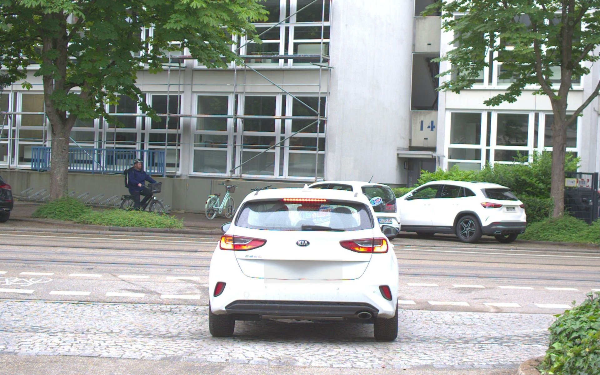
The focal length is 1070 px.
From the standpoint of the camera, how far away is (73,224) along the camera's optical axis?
2673 centimetres

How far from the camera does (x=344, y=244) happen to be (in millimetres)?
9613

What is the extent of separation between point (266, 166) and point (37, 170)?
27.7ft

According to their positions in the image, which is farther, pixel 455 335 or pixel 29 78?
pixel 29 78

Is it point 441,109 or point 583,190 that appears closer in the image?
point 583,190

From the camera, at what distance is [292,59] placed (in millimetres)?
36294

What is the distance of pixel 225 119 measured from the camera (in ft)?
129

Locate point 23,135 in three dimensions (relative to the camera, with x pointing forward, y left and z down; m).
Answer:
(40.80, 10.47, -1.81)

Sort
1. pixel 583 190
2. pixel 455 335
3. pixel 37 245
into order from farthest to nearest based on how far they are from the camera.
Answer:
pixel 583 190 > pixel 37 245 > pixel 455 335

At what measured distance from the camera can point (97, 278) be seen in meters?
15.4

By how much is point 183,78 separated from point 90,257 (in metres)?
20.6

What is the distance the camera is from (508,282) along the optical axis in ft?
55.0

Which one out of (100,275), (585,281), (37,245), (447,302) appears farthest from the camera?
(37,245)

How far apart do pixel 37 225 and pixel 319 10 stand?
1862 centimetres

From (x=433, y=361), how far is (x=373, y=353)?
1.93 ft

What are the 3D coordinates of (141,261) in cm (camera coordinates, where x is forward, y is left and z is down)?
(1776, 260, 128)

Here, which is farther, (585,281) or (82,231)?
(82,231)

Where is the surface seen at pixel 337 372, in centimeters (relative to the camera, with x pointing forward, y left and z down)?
(861, -32, 151)

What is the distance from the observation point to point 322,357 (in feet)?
30.1

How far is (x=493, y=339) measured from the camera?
10999 millimetres

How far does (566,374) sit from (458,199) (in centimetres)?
2087

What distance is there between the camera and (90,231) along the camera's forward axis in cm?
2559

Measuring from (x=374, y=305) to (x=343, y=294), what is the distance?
0.94 feet
